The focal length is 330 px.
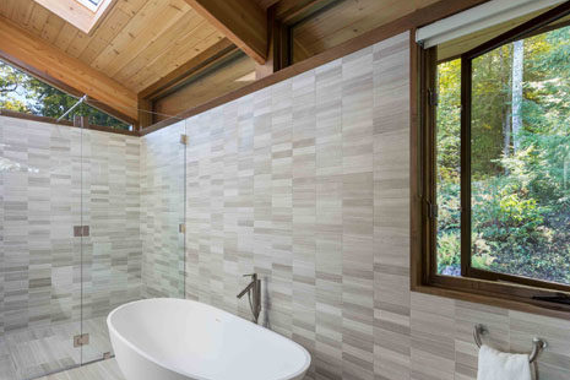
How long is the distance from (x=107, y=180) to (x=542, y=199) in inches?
136

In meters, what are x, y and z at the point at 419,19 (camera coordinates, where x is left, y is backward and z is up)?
(-0.66, -1.76, 0.85)

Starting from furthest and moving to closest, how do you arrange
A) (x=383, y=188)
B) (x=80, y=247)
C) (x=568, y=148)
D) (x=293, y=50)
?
(x=80, y=247), (x=293, y=50), (x=383, y=188), (x=568, y=148)

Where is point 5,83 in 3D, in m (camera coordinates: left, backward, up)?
(2.94, -3.22, 1.11)

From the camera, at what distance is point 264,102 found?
8.27ft

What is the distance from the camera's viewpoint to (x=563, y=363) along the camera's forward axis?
1.39m

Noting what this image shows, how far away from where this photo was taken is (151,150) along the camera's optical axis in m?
3.54

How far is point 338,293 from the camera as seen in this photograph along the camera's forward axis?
6.74 feet

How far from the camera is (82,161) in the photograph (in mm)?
3150

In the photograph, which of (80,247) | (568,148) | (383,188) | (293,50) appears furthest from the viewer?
(80,247)

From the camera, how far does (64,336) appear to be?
2869mm

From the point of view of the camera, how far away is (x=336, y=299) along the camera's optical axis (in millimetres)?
2066

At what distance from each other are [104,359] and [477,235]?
3.08m

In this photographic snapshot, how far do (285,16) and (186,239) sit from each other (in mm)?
2158

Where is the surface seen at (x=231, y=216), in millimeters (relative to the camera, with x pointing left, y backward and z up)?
(482, -2777, -228)

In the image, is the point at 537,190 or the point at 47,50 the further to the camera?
the point at 47,50

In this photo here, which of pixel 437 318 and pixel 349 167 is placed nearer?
pixel 437 318

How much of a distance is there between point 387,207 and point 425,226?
205mm

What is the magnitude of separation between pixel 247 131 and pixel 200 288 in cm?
153

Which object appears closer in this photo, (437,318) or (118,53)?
(437,318)

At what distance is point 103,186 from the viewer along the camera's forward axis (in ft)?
10.7

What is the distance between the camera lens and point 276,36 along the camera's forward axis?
2.55 m

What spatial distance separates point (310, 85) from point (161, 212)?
2.12m
